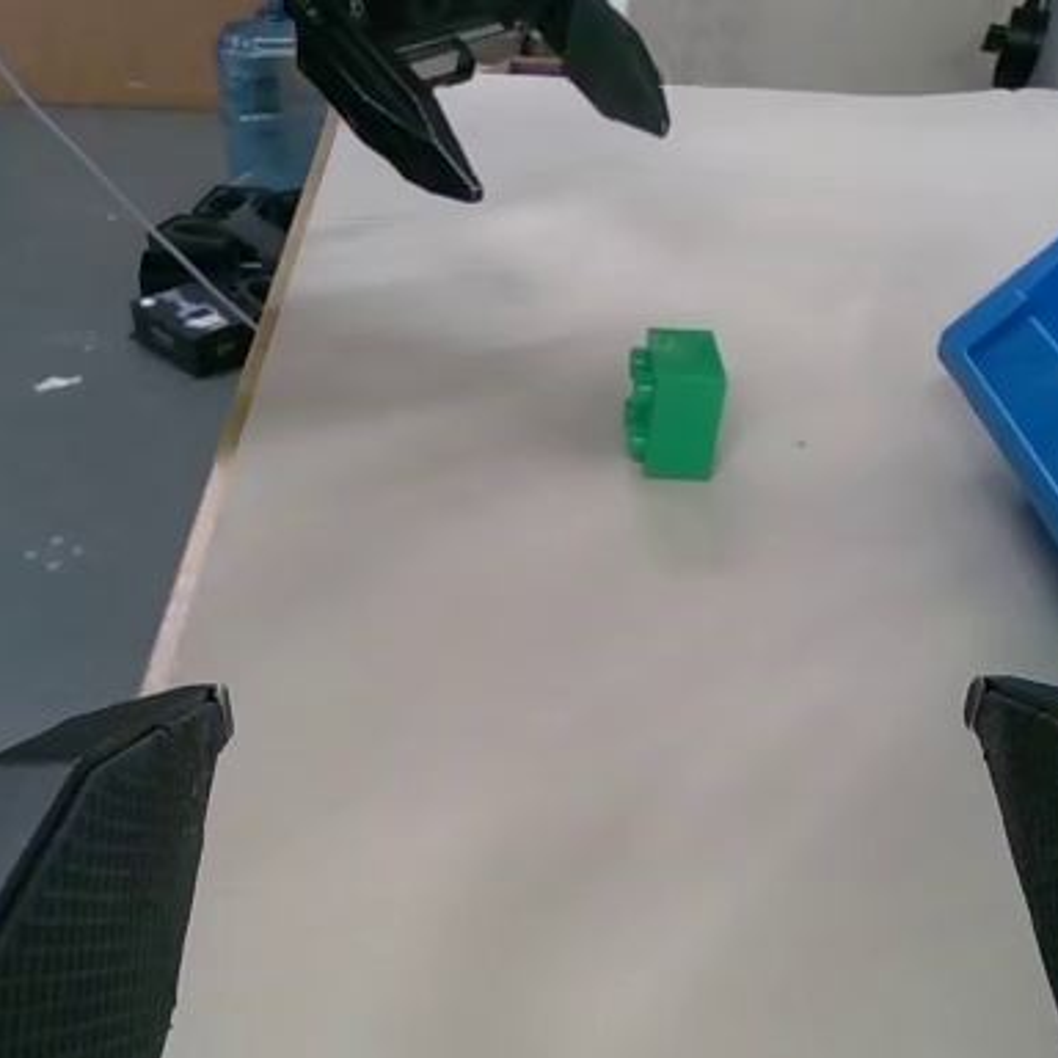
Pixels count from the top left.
[request] How long is the green block @ column 676, row 378, measured along its longest visible side? In cm, please.
[reply] 4.2
